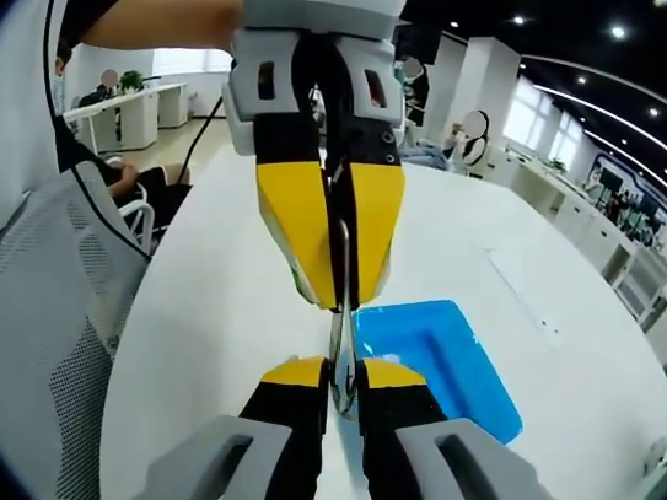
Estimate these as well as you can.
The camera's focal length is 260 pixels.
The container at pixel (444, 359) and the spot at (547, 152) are 667.9 centimetres apart.
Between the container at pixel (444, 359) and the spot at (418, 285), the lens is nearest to the container at pixel (444, 359).
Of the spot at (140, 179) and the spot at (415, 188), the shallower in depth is the spot at (415, 188).
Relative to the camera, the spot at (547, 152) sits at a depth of 420.8 centimetres.
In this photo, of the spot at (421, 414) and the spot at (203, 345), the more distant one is the spot at (203, 345).
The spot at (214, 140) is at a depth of 286.9 centimetres.
